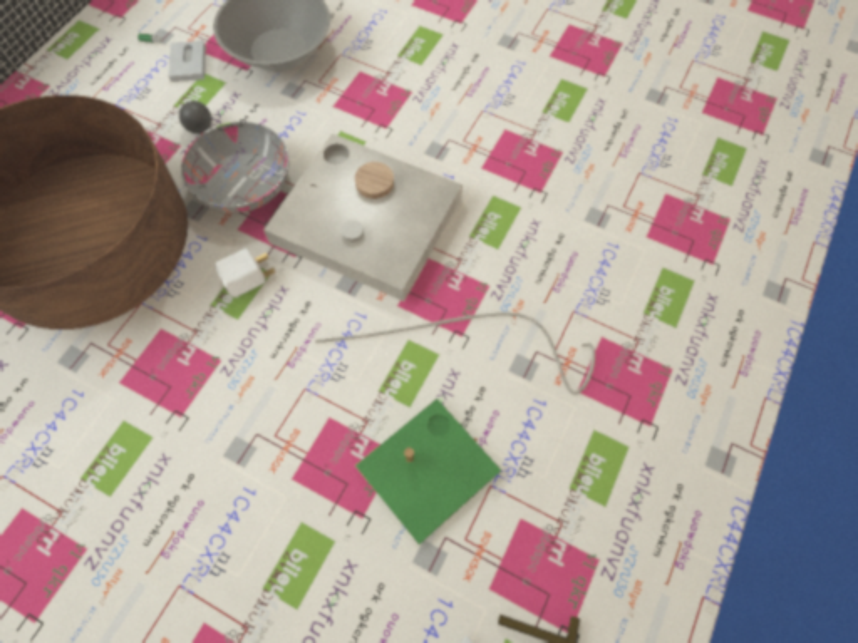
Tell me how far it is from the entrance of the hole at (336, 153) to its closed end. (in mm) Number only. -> 14
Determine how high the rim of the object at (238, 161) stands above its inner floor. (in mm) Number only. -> 37
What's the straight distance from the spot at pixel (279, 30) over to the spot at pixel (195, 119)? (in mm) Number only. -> 214
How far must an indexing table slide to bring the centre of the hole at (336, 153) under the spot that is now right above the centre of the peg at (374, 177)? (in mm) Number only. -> 68
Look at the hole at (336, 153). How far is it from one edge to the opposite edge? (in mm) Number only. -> 34
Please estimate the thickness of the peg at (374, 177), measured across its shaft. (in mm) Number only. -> 48
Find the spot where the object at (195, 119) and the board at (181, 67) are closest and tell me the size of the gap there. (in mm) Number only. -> 70
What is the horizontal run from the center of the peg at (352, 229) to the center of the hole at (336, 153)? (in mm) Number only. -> 122
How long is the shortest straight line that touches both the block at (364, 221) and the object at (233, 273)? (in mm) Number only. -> 19
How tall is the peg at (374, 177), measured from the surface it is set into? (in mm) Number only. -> 11
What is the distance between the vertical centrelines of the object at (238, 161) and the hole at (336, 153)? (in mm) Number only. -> 126
